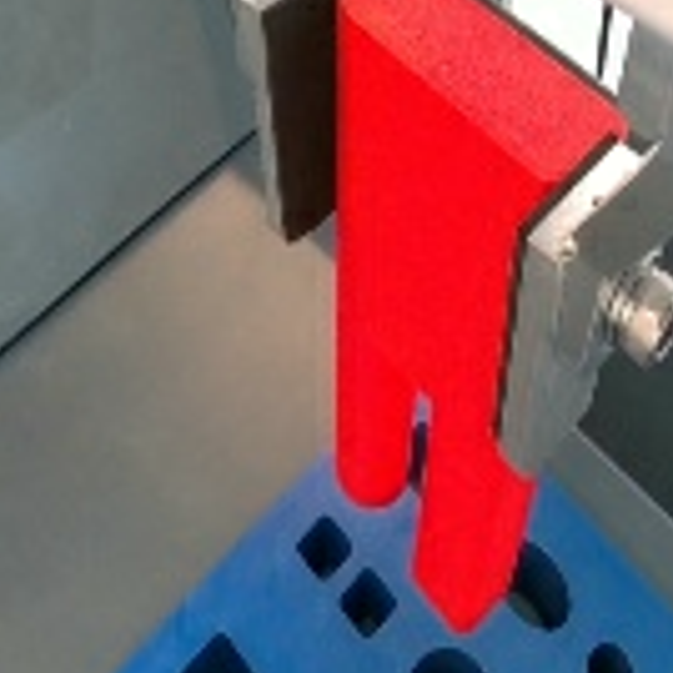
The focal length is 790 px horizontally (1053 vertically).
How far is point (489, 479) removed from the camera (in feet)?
0.485

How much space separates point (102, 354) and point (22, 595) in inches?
5.19

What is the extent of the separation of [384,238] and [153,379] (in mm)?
399

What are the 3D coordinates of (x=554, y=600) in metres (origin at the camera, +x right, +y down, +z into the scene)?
(0.120, 0.108, 0.414)

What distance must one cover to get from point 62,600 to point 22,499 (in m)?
0.060

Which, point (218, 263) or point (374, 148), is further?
point (218, 263)

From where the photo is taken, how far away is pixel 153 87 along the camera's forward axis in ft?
1.917

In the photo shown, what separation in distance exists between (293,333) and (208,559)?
13.3 cm

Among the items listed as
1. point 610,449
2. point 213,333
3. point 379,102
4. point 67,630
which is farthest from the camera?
point 213,333

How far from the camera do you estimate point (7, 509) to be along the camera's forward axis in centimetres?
47.9

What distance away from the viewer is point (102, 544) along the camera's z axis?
1.532ft

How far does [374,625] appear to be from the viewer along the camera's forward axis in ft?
1.410

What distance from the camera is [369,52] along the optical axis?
0.130m

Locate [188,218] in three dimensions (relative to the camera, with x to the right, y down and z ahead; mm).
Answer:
(-106, -63, 585)

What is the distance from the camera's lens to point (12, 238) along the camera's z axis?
1.755 feet

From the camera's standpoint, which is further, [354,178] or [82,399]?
[82,399]

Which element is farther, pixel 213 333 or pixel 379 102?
pixel 213 333

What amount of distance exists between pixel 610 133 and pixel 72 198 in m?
0.495

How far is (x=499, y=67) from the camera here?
12.3 centimetres

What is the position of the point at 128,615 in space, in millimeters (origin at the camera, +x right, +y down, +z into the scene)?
(-119, 120, 446)

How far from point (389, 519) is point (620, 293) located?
321mm

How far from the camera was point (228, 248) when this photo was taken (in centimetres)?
57.1

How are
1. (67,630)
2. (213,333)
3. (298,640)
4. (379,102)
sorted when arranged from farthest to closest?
1. (213,333)
2. (67,630)
3. (298,640)
4. (379,102)
